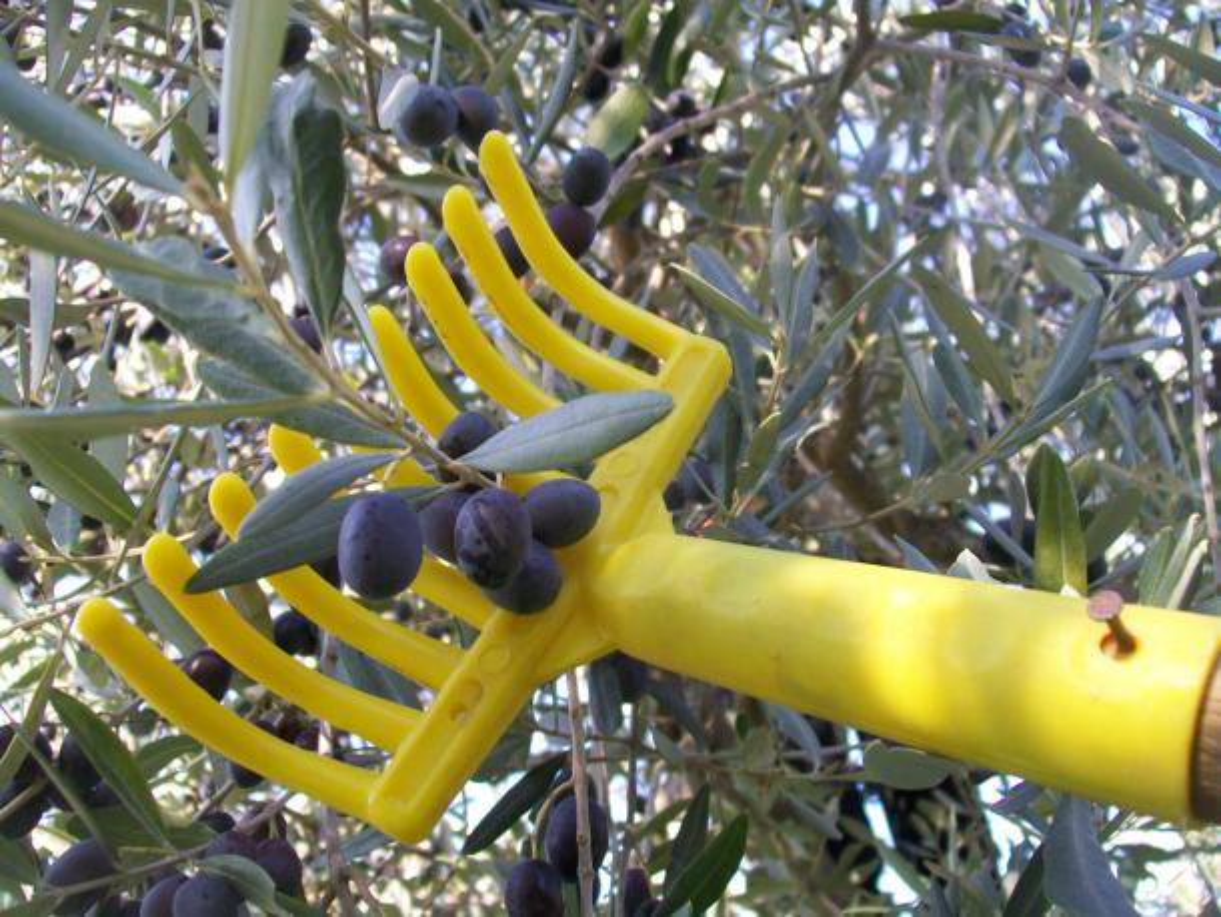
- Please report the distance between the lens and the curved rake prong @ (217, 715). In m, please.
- Approximately 0.420 m
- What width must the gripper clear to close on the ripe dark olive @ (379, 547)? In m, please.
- Approximately 0.017 m
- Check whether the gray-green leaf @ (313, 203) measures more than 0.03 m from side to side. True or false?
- False
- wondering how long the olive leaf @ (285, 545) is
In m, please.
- Approximately 0.055 m
